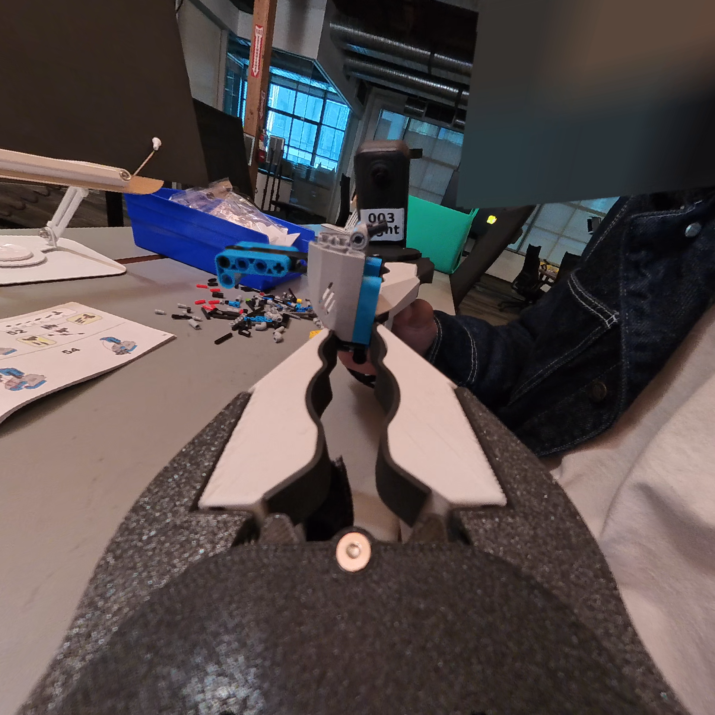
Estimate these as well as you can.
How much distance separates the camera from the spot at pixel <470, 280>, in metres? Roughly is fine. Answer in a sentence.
The camera is 1.01 m from the spot at pixel <470, 280>.
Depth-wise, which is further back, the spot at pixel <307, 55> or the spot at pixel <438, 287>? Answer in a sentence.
The spot at pixel <307, 55> is deeper.
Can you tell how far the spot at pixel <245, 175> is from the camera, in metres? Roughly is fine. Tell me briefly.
Around 1.53 m.
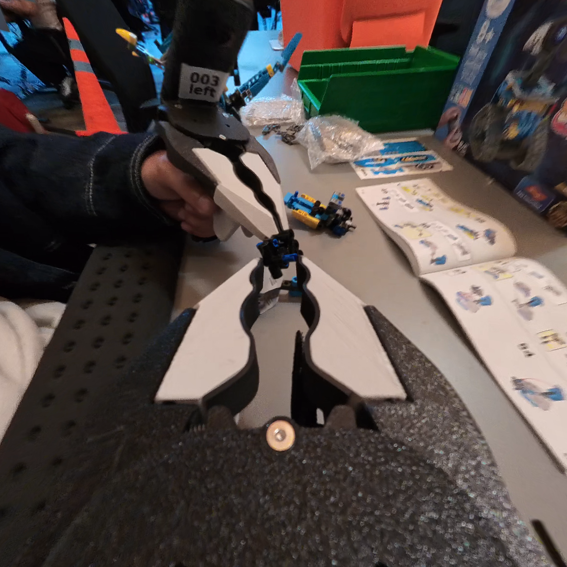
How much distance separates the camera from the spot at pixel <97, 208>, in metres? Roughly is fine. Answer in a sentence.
The camera is 0.25 m from the spot at pixel <97, 208>.
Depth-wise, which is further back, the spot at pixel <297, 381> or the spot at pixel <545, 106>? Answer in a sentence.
The spot at pixel <545, 106> is deeper.
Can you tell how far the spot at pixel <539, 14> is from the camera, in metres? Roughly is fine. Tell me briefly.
Around 0.29 m.
